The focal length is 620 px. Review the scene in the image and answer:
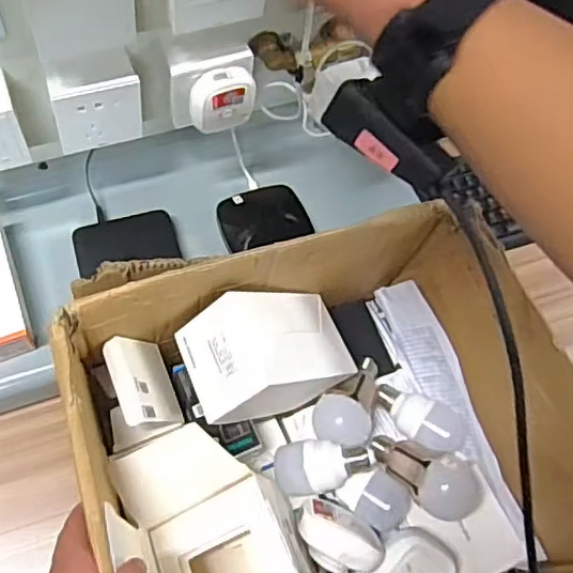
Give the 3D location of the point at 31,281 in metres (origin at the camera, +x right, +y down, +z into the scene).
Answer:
(-0.289, -0.006, 0.673)

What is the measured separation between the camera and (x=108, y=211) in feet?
2.421

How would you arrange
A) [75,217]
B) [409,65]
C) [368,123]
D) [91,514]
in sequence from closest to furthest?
[409,65] → [368,123] → [91,514] → [75,217]

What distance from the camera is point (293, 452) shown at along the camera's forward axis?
0.612m

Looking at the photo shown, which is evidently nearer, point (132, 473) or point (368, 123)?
point (368, 123)

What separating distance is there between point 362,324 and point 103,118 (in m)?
0.376

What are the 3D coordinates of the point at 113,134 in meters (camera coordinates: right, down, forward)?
(-0.183, -0.162, 0.627)

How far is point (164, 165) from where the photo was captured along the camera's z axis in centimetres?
75.3

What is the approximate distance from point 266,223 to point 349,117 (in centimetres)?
43.8

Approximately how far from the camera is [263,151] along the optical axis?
2.554 ft

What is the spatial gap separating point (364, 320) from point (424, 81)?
0.494 meters

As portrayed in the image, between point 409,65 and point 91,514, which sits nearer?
point 409,65

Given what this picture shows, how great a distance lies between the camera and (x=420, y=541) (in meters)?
0.594

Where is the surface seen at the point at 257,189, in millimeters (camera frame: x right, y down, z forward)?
(-37, -119, 745)

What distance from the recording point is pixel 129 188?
74.4 cm

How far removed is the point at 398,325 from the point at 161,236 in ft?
0.934

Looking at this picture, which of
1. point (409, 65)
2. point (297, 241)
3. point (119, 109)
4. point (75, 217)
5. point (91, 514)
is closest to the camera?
point (409, 65)

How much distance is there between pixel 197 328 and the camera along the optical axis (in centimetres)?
57.8

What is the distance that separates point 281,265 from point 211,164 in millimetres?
247

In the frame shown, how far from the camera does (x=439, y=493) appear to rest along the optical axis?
61.8 centimetres

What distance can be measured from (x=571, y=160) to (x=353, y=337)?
51.2 cm

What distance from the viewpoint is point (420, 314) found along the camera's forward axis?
2.242 ft

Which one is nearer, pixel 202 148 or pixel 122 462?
pixel 122 462
